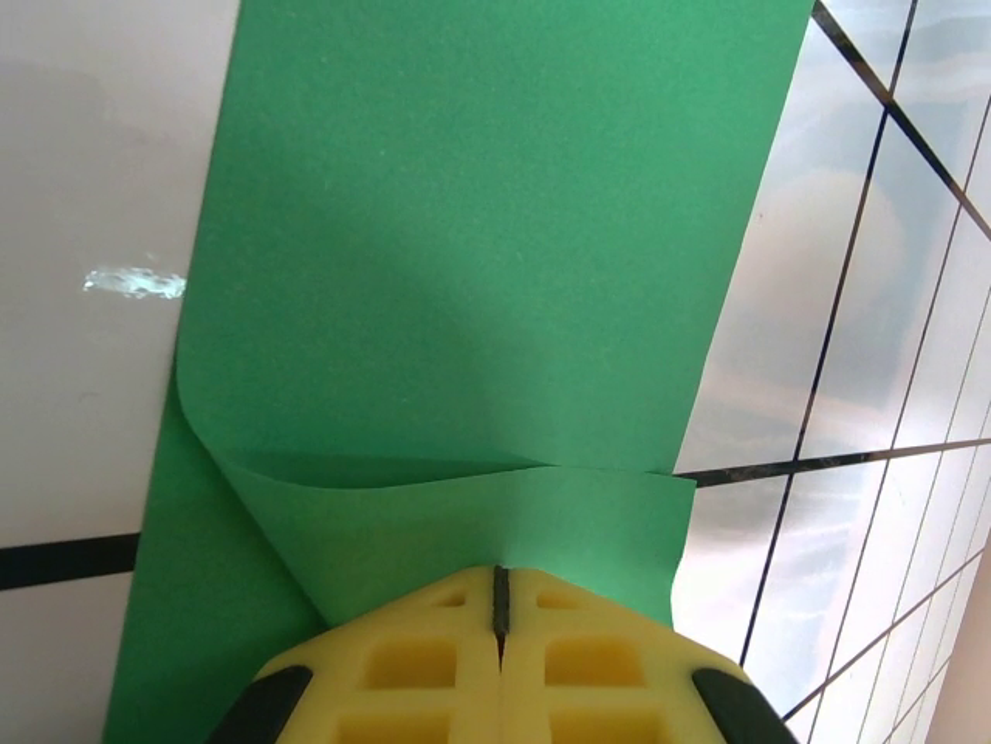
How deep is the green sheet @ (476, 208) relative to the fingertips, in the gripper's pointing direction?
Approx. 1.1 cm.
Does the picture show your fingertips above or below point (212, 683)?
Above.
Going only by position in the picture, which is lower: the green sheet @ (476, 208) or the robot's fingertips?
The robot's fingertips.
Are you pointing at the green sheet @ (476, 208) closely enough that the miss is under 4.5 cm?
No.
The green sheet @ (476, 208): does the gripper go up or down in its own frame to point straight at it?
Up.
